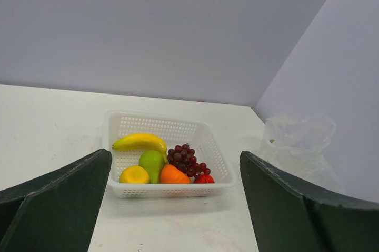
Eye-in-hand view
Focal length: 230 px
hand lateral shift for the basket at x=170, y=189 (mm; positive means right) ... -25
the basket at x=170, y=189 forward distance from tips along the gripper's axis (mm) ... 155
